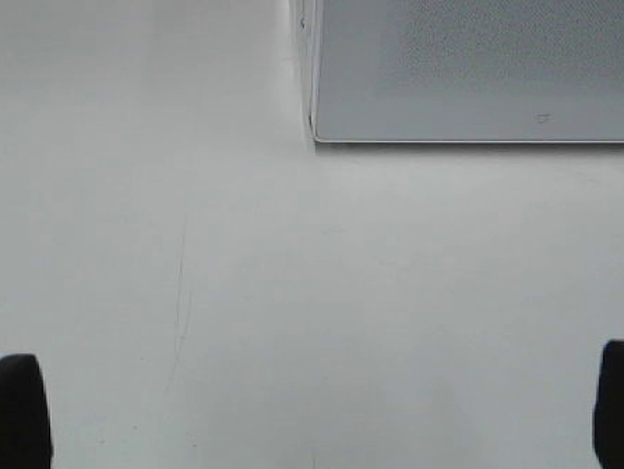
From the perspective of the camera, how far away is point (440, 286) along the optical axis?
0.411 meters

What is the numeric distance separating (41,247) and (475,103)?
0.295 meters

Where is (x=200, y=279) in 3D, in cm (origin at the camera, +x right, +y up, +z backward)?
(-6.6, -2.7, -41.2)

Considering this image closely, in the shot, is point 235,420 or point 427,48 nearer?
point 235,420

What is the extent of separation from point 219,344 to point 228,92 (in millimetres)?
231

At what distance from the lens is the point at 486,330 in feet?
1.285

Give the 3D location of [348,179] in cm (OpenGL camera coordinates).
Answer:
(2.5, 3.8, -47.2)

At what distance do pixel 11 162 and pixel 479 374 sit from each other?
13.28 inches

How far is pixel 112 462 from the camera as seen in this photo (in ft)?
1.105

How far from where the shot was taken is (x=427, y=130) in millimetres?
480

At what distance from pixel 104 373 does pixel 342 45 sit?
234 millimetres

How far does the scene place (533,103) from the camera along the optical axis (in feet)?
1.528

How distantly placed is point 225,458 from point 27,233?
19.7 cm

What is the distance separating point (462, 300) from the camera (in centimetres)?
40.5

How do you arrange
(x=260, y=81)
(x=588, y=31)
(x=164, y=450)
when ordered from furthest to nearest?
(x=260, y=81)
(x=588, y=31)
(x=164, y=450)

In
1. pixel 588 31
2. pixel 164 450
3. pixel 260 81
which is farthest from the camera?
pixel 260 81

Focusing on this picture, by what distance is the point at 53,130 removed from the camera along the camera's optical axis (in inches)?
19.68

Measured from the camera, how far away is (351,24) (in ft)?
1.340

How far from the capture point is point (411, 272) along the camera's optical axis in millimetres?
419

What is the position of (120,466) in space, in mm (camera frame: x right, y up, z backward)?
(-91, -110, -335)

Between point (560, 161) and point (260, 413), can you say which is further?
point (560, 161)

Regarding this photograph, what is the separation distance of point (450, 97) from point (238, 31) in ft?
0.729

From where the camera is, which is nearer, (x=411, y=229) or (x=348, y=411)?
(x=348, y=411)
